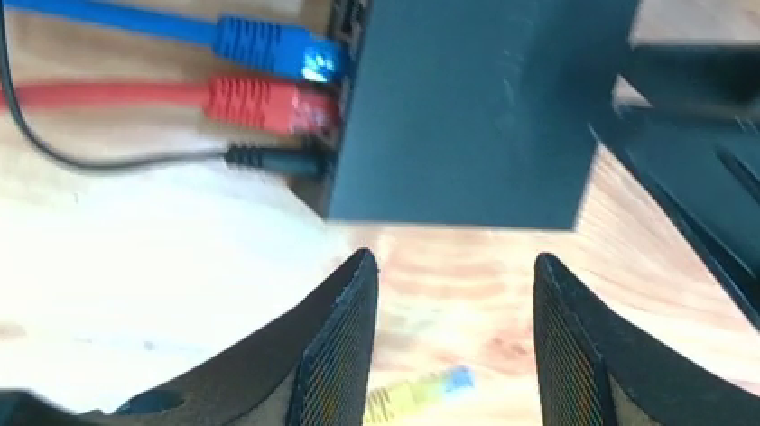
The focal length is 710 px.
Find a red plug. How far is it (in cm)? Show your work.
Location: (268, 105)
Edges: (209, 99), (336, 114)
Span in the image = √((336 − 209)² + (114 − 99)²) = 128 px
Physical span ≈ 3.4 cm
Depth = focal length × physical span / span in the image = 710 × 3.4 / 128 = 18.9 cm
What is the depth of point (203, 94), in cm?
17.6
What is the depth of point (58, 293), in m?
0.186
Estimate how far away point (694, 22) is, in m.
0.295
